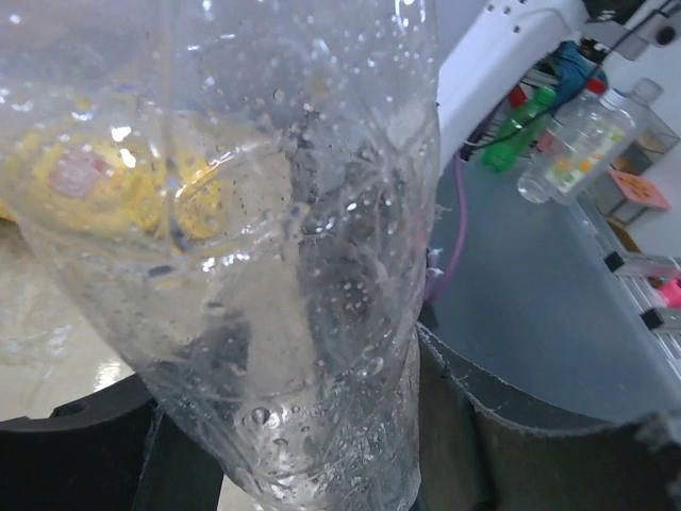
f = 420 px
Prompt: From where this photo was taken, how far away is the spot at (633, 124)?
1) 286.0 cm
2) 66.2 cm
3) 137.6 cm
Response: 2) 66.2 cm

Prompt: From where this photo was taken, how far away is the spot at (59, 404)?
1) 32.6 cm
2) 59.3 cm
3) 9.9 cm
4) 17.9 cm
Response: 1) 32.6 cm

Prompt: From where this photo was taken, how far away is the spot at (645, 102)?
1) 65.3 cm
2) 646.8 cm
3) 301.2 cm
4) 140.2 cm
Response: 1) 65.3 cm

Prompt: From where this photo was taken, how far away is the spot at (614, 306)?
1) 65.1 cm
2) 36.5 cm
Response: 1) 65.1 cm

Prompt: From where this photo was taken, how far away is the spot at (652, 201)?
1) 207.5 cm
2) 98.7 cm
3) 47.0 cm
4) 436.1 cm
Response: 1) 207.5 cm

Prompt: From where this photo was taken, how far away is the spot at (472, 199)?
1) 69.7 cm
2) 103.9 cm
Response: 1) 69.7 cm

